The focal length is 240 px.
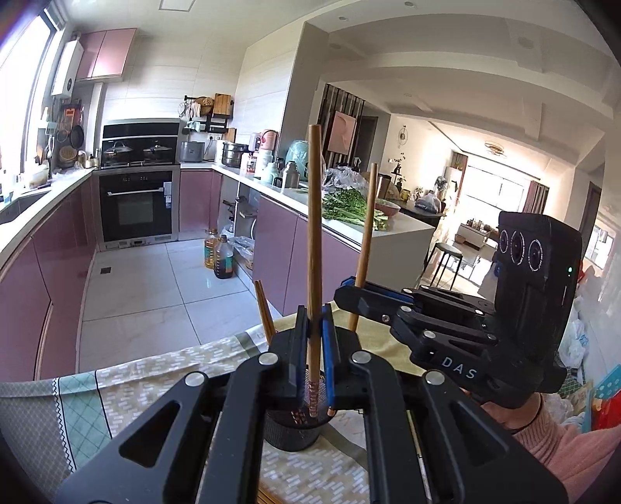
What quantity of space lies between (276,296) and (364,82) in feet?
11.128

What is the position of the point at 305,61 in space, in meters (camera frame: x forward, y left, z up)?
(1.459, 0.059, 1.511)

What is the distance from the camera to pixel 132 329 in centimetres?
106.5

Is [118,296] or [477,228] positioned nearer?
[118,296]

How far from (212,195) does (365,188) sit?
1571 millimetres

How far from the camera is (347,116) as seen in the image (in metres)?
3.391

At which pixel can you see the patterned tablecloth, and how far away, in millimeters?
(136, 388), 228 millimeters

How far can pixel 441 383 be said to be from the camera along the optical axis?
61 millimetres

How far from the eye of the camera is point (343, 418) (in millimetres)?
281

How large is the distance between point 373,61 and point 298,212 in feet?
7.494

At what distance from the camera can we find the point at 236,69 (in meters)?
2.107

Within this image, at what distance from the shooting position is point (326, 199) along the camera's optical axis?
3.372ft

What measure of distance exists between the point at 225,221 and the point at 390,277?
1469 mm

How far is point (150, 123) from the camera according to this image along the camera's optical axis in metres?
1.742

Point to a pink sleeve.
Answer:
[563,446]

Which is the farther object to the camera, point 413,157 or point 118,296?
point 413,157

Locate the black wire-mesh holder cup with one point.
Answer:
(291, 434)

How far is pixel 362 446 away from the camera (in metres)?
0.234

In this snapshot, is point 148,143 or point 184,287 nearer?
point 184,287

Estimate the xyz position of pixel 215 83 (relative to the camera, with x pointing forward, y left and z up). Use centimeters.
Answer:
(206.0, 109.7, 189.6)
